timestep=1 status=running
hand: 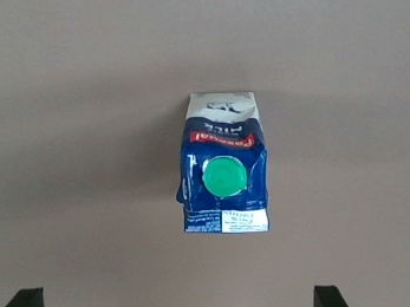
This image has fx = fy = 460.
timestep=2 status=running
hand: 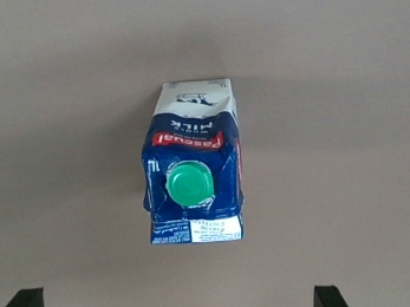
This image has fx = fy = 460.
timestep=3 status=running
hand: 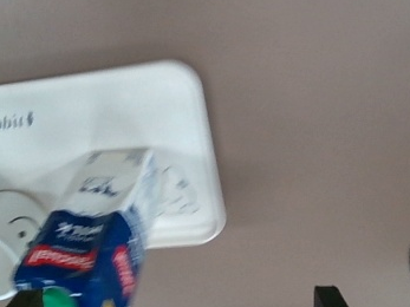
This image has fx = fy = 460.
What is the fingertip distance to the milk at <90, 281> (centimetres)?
17.9

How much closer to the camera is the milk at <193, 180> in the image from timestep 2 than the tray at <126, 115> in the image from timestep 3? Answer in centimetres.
16.8

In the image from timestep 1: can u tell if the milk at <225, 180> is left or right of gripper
right

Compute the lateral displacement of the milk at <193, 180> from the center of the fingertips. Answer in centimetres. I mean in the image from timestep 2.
right: 0.1

